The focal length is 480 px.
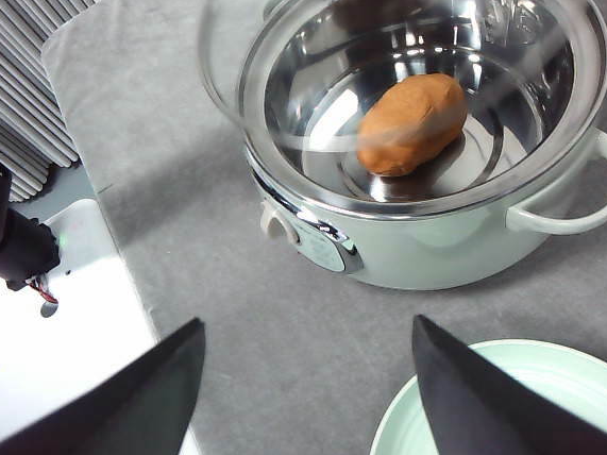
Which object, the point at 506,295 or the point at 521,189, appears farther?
the point at 506,295

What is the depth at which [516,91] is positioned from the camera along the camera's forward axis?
0.377 metres

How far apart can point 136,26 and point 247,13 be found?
16.2 cm

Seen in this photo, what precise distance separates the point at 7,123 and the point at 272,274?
1.327 m

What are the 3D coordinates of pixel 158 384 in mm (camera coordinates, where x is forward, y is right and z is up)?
(93, -28, -30)

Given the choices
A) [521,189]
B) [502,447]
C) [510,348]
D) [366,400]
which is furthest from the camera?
[366,400]

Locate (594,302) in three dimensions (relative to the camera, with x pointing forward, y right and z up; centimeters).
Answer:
(34.8, 21.0, -5.4)

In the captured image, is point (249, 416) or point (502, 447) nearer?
point (502, 447)

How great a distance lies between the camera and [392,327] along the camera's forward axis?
0.378 metres

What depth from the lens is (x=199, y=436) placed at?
1.248 ft

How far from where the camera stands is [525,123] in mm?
371

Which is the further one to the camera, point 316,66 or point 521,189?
point 316,66

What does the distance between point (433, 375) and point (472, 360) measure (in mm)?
10

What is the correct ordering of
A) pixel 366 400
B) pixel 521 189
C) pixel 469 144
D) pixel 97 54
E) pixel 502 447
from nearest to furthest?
pixel 502 447 → pixel 521 189 → pixel 366 400 → pixel 469 144 → pixel 97 54

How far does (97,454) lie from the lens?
0.073 m

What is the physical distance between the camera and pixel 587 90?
27.6 cm

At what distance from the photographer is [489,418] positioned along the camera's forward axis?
0.269 feet

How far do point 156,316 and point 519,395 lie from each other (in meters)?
0.395

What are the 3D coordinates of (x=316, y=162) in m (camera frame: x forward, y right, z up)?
(0.414, 0.011, 0.057)

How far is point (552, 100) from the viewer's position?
33.2cm

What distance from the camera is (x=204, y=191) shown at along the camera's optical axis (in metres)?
0.489

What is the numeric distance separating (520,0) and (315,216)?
21.6cm

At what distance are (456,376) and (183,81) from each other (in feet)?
1.804
